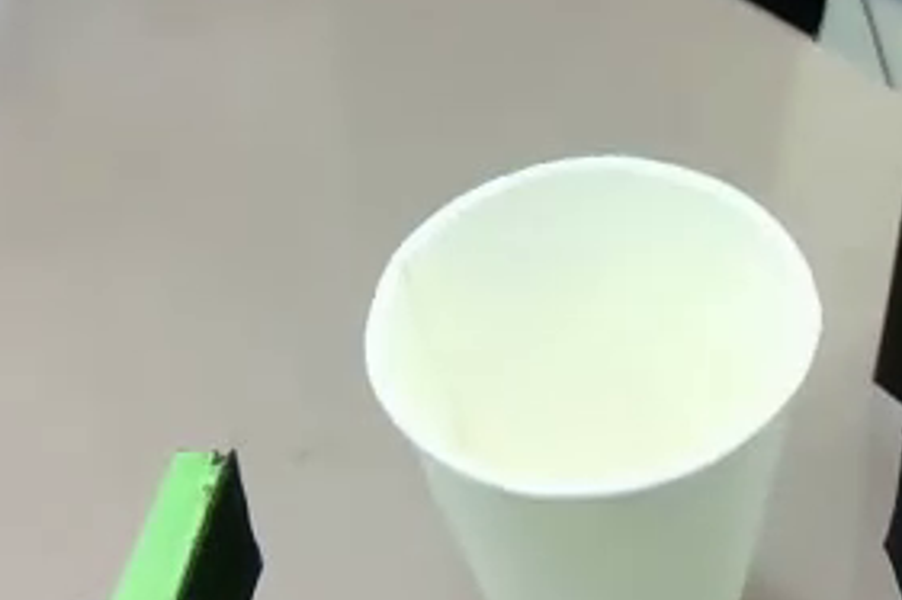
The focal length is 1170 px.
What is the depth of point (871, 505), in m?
0.365
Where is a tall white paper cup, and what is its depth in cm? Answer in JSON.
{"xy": [592, 335], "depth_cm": 28.2}
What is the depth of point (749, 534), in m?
0.244
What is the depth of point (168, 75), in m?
0.587
